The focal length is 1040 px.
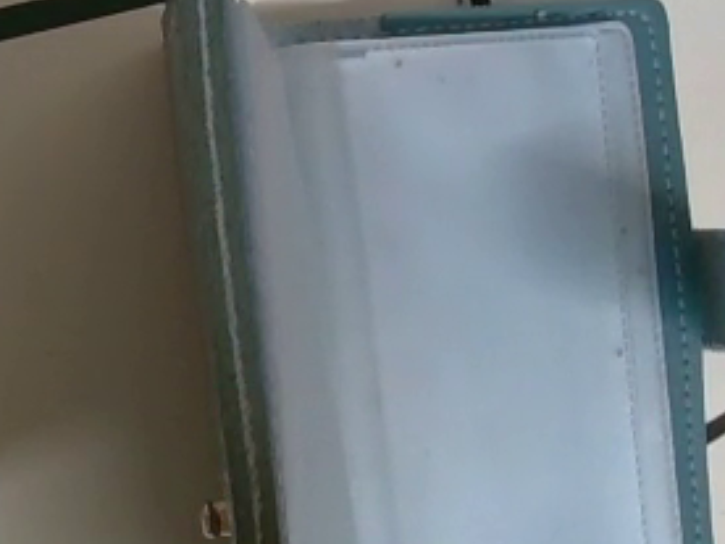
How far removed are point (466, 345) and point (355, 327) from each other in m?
0.020

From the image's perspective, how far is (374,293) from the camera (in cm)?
15.3

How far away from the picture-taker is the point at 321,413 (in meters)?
0.148

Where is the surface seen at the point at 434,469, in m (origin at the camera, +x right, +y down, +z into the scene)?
(0.011, 0.030, 0.158)

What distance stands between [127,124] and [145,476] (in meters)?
0.048

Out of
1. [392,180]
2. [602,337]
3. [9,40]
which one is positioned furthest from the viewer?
[602,337]

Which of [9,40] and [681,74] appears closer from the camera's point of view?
[9,40]

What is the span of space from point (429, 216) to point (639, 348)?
0.155 ft

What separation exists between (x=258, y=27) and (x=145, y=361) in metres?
0.049

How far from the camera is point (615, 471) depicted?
7.05 inches

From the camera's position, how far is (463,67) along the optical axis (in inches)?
6.37

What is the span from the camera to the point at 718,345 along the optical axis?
0.179 metres

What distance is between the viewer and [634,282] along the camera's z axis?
0.587 ft

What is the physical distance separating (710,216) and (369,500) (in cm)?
9.0

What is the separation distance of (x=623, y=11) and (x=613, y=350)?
0.057 meters

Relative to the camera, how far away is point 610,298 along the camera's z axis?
0.579ft

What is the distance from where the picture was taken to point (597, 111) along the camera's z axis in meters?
0.175

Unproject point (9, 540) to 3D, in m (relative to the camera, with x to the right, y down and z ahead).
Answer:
(-0.045, 0.034, 0.129)

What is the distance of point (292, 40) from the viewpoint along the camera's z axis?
0.147 meters

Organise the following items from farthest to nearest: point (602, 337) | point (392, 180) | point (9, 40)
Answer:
point (602, 337)
point (392, 180)
point (9, 40)

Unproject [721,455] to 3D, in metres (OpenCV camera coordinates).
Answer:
(0.067, 0.035, 0.204)

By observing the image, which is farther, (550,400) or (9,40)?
(550,400)
